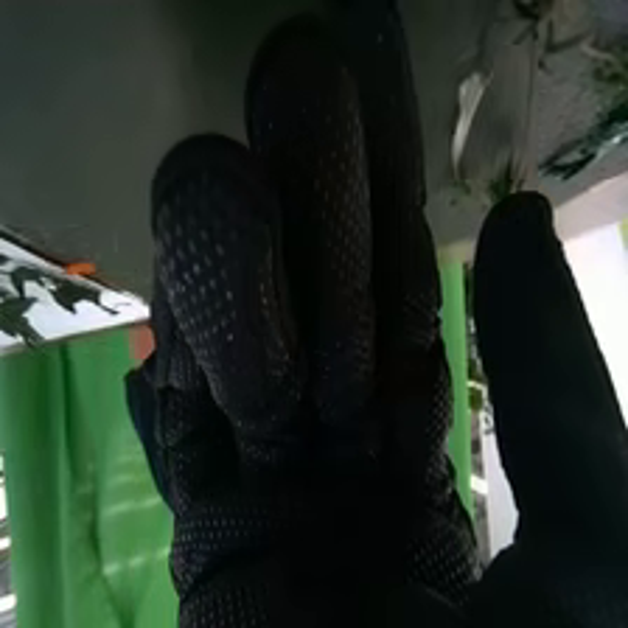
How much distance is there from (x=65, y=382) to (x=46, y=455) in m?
0.154

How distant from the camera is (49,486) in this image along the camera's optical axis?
1.138 m

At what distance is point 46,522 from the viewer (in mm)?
1131

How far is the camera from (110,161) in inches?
5.06

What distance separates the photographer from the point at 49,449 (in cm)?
114.6

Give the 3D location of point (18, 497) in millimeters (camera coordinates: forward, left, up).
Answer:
(1101, 1046, -366)

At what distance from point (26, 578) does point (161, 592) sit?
1.431 feet

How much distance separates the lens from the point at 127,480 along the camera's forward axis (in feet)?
4.018

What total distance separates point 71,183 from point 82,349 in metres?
1.331

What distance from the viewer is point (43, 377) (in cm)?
115.6

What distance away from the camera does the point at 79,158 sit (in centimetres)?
12.4

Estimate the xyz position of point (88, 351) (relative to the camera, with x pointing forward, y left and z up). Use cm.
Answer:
(120.3, 87.7, -8.7)

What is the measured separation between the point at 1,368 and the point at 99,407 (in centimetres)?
30.4

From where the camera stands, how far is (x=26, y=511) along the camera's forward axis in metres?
1.110

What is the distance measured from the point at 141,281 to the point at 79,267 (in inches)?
2.00

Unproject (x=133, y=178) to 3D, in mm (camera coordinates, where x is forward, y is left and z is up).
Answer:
(141, 82, 34)

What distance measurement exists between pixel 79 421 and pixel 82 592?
35.4 cm

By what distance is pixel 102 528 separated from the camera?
119.1 centimetres
